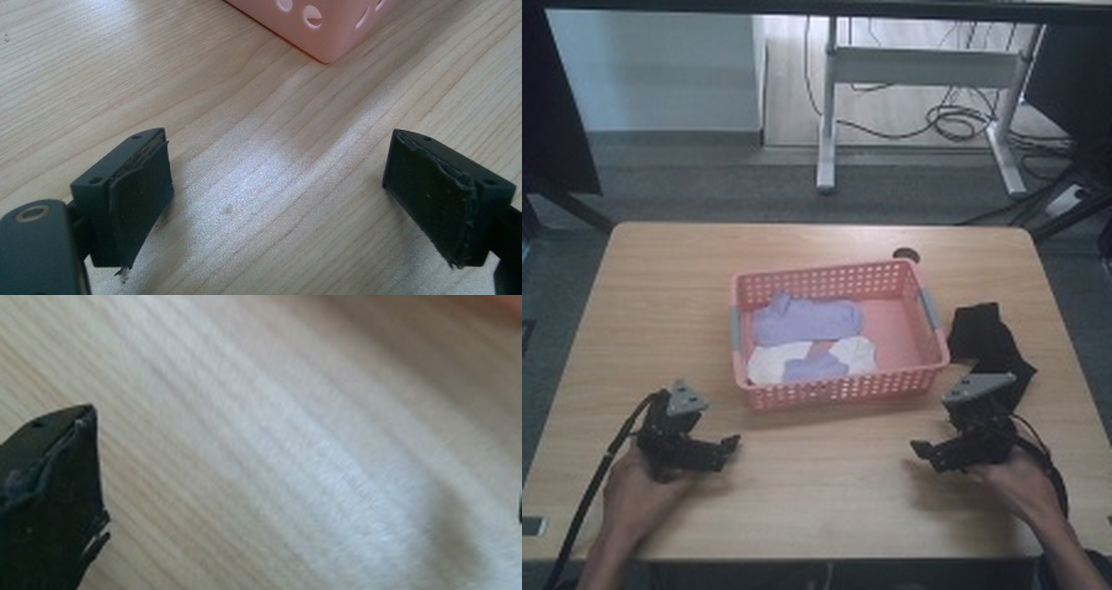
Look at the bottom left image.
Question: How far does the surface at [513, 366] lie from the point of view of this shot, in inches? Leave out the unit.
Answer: 5.3

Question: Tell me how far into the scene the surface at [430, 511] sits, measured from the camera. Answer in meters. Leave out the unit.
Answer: 0.124

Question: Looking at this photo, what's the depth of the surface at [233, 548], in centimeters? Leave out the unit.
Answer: 12.3

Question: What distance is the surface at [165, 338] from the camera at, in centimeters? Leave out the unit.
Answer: 13.8

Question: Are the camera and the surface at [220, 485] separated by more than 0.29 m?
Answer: No

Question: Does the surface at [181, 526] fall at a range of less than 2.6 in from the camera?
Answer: No

